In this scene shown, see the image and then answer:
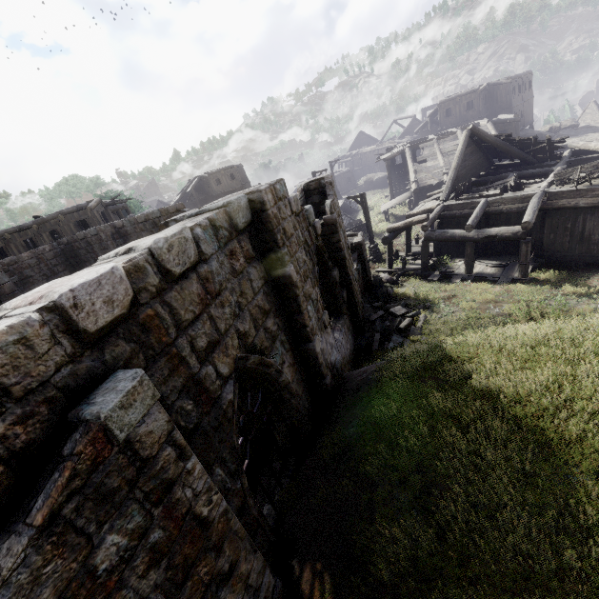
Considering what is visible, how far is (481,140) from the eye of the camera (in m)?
19.5

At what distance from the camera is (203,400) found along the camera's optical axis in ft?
11.2

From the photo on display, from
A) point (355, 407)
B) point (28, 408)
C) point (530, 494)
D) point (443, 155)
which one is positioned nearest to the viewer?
point (28, 408)

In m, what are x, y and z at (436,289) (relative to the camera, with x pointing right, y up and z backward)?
(6.88, 0.53, -15.27)

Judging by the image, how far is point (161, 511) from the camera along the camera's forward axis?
7.65 ft

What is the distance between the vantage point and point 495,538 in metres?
2.93

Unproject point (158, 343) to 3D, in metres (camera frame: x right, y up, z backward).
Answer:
(-1.36, -0.42, -2.94)

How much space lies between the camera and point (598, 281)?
12.3m

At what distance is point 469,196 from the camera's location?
53.4ft

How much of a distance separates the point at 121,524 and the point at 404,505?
306 centimetres

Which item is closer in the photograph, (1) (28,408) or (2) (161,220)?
(1) (28,408)

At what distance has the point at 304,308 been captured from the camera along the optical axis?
19.4ft

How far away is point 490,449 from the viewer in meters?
3.45

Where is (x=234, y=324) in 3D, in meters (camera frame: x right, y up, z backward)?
(-0.89, -0.34, -4.19)

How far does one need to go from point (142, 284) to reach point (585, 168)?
1887 cm

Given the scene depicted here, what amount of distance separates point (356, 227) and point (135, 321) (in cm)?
2619

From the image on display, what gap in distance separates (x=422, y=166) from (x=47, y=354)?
104 ft

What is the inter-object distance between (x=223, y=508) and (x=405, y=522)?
6.75 ft

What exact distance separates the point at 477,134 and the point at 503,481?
69.7ft

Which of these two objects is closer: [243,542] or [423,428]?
[243,542]

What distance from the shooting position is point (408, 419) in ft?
14.4

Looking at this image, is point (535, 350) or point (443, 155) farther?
point (443, 155)

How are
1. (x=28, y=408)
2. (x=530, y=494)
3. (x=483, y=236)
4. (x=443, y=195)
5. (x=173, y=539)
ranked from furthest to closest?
1. (x=443, y=195)
2. (x=483, y=236)
3. (x=530, y=494)
4. (x=173, y=539)
5. (x=28, y=408)
